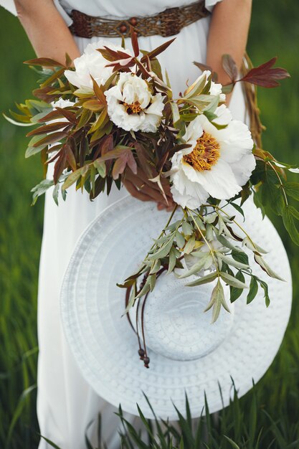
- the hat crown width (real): 0.18 metres
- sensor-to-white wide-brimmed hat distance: 1.99 metres
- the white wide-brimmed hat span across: 0.45 metres
